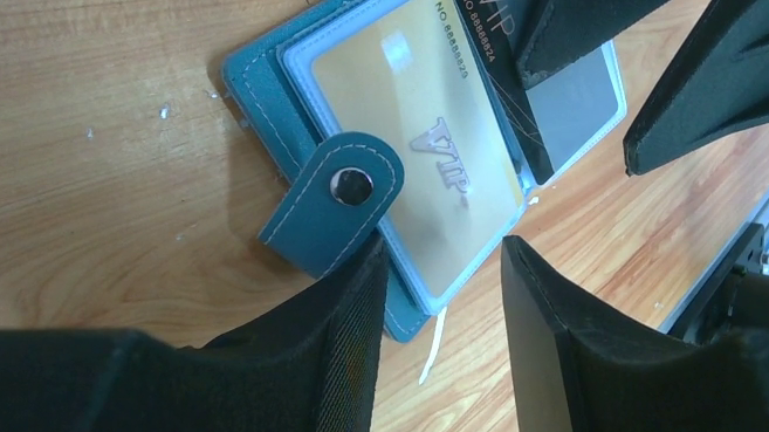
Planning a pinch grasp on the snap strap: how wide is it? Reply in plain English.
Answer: From the image, the width of the snap strap is estimated at 2.4 cm.
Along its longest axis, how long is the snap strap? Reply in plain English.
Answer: Measured end to end, the snap strap is approximately 3.9 cm.
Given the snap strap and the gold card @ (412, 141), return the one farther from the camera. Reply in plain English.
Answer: From the camera's viewpoint, the farther of the snap strap and the gold card @ (412, 141) is the gold card.
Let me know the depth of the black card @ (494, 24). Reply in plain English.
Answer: In camera coordinates, the black card @ (494, 24) has a depth of 16.7 cm.
